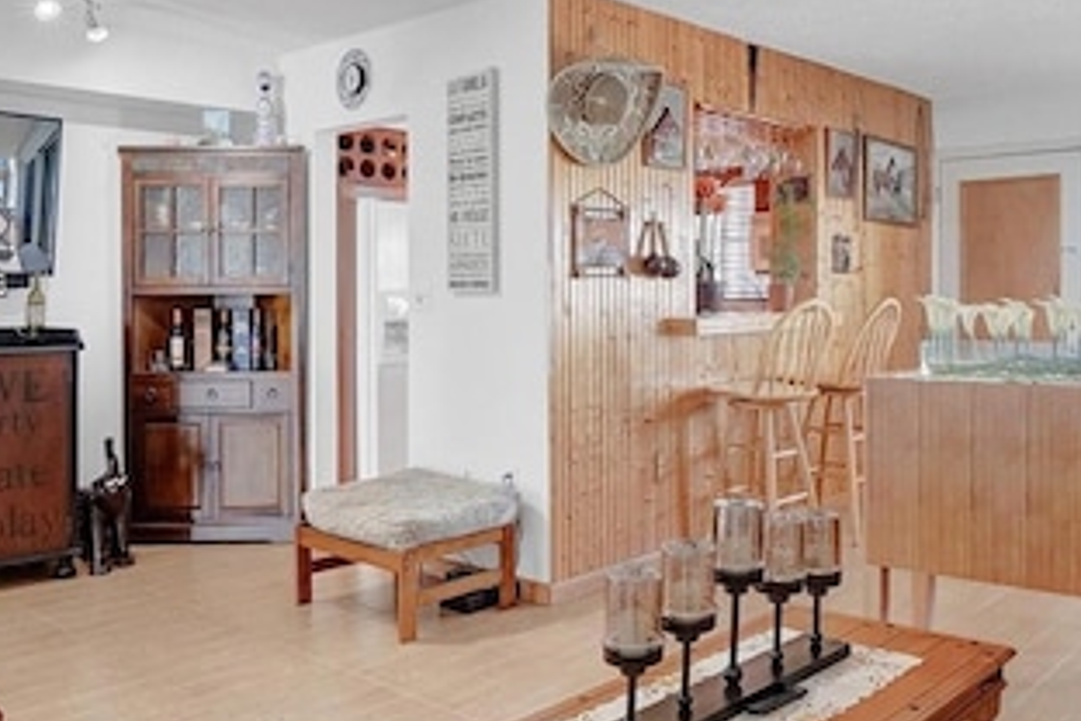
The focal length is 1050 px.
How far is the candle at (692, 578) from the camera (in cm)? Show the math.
Endpoints: (688, 540), (690, 626)
Real size ≈ 15.7 cm
Apparent size = √((690 − 688)² + (626 − 540)²) = 86 px
Depth = focal length × real size / apparent size = 1050 × 15.7 / 86 = 191.7 cm
